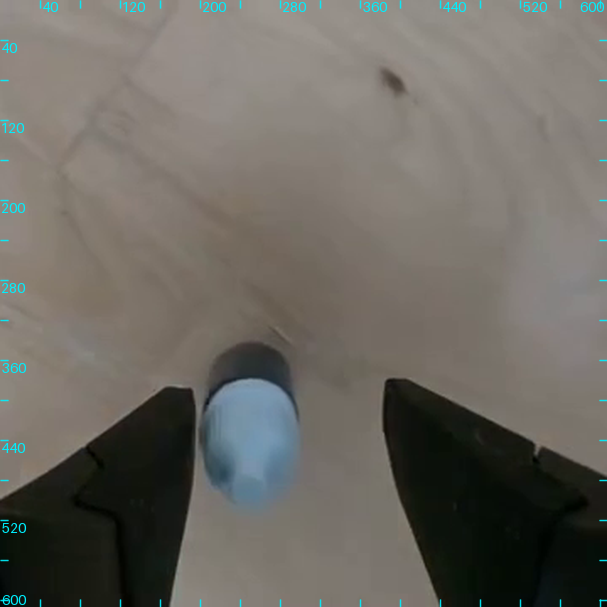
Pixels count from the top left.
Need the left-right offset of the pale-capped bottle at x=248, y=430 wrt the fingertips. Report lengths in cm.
left: 0.9
